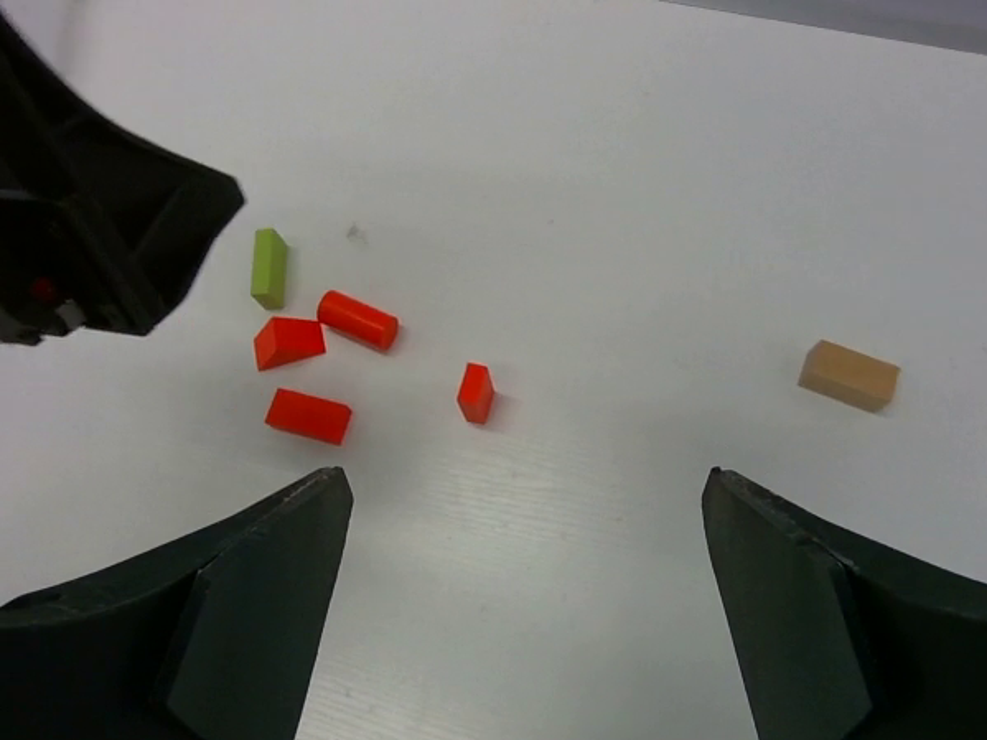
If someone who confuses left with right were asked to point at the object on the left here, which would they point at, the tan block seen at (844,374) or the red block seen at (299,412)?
the tan block
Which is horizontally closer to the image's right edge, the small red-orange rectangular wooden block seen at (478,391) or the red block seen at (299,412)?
the small red-orange rectangular wooden block
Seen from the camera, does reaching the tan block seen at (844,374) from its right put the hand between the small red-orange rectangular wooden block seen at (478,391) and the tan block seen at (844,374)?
no
